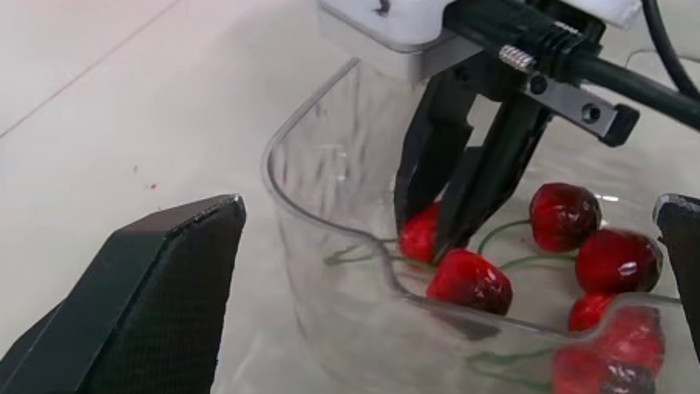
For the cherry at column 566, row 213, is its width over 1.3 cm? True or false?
True
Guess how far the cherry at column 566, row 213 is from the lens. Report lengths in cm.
24 cm
